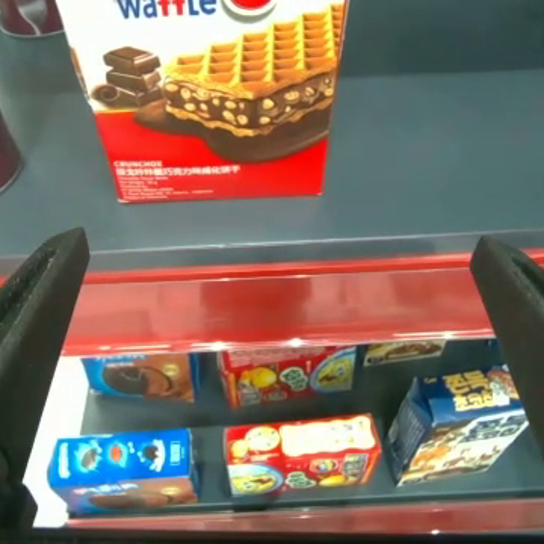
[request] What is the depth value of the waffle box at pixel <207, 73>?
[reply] 0.186 m
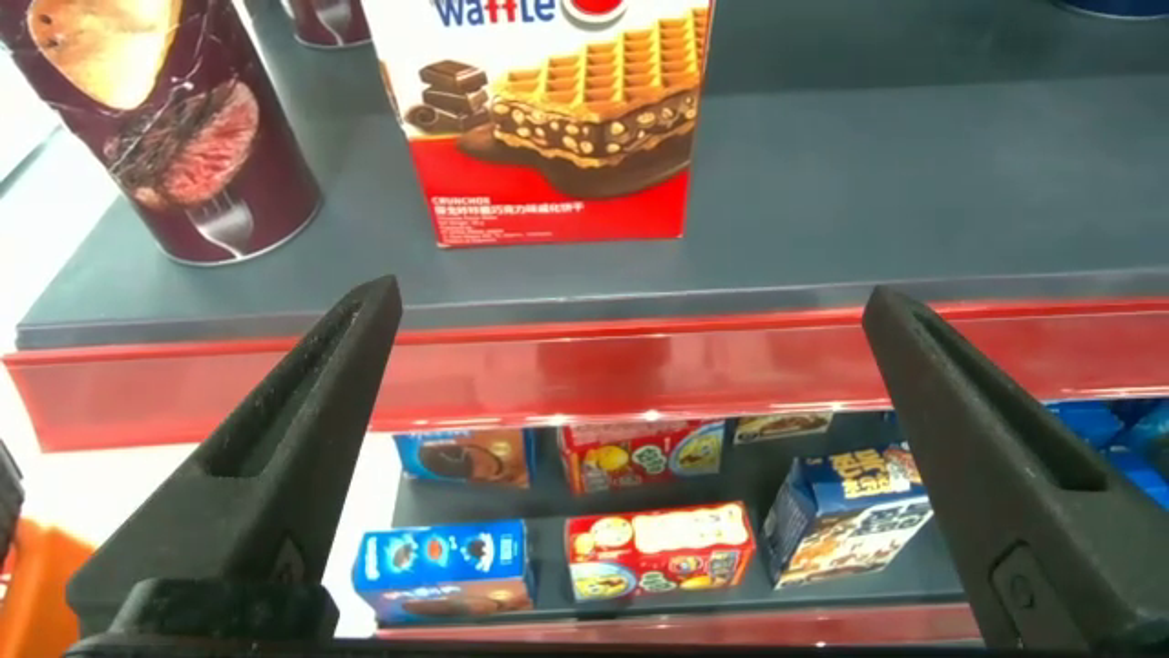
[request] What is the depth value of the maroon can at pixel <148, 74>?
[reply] 0.181 m
